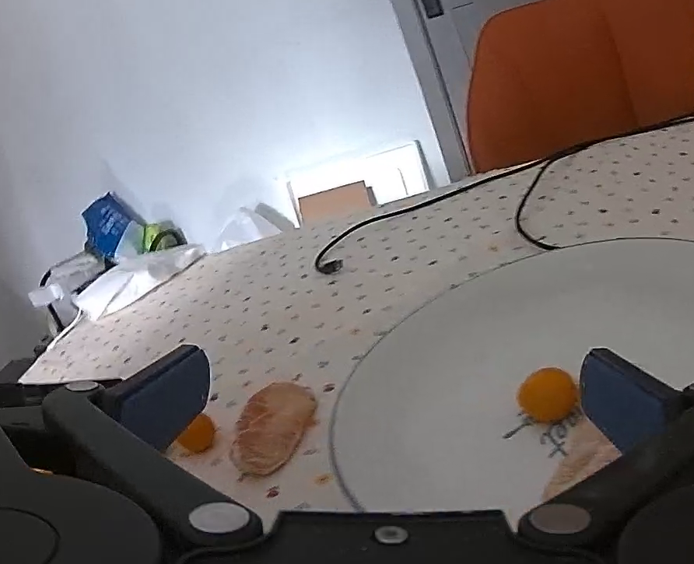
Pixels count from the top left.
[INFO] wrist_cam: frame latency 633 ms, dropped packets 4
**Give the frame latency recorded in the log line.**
The frame latency was 633 ms.

**What is the depth value of the point at (x=383, y=253)? Report lengths in feet. Reply in plain English.**
I'd say 1.7 feet.

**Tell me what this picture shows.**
A two-fingered gripper is over a speckled table with a large pale plate, small orange balls, a pinkish oval item and a black cable, with an orange chair behind.

**Tell me the distance from the viewpoint to the point at (x=468, y=480). Report lengths in feet. Reply in plain English.**
Roughly 0.8 feet.

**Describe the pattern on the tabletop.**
Small scattered multicoloured specks

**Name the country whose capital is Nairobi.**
Kenya

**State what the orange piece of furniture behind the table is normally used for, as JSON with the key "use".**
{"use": "sitting on"}

**Estimate the camera's range to the small orange fruit at (x=547, y=393). Report lengths in feet. Reply in plain English.**
0.8 feet, roughly.

**Estimate how far the point at (x=299, y=6) lies from the small orange fruit at (x=547, y=393) in the physical scene. Report lengths in feet. Reply in plain English.**
I'd say 5.6 feet.

